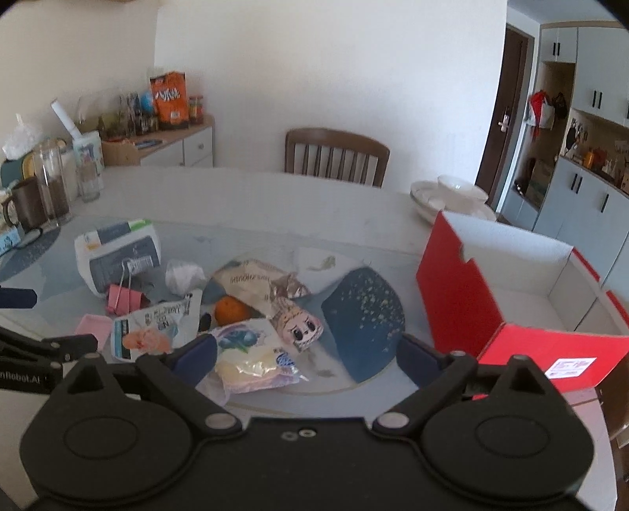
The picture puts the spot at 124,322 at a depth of 0.269m.
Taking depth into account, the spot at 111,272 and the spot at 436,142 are 1.334m apart.
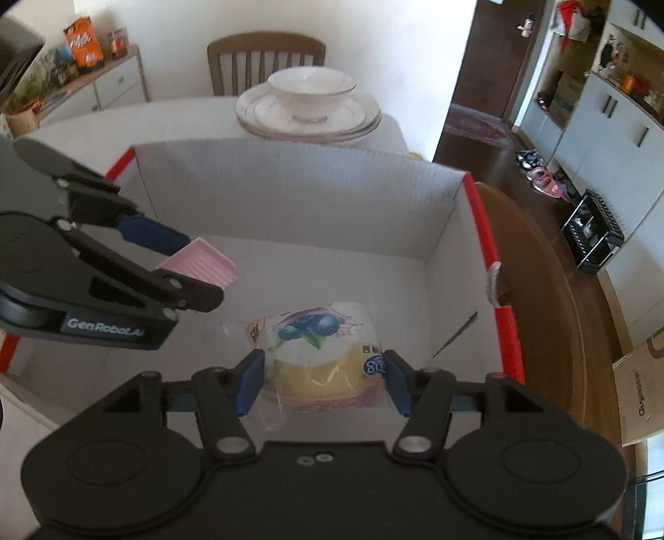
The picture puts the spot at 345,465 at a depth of 0.052m.
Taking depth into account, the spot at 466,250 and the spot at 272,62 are 1.101m apart.
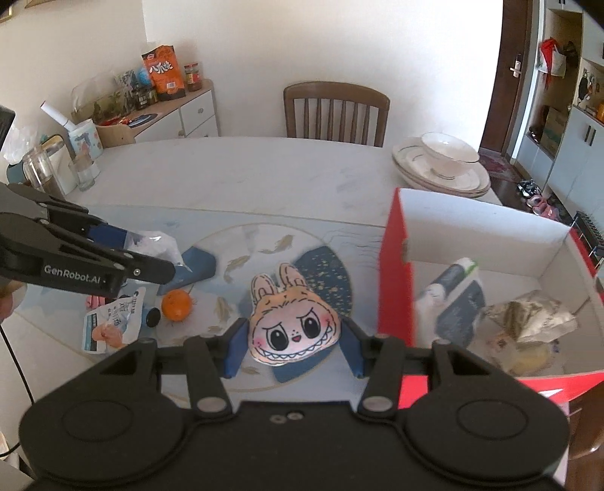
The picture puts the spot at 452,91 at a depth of 0.921m.
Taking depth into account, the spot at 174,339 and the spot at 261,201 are 0.265m apart.
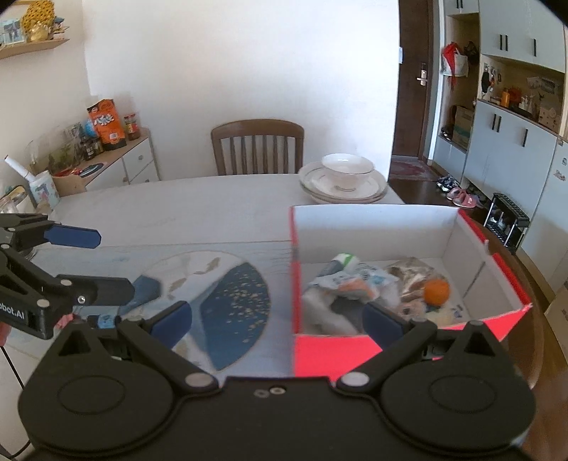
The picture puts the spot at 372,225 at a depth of 0.379m.
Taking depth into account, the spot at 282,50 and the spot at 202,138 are 0.600m apart.
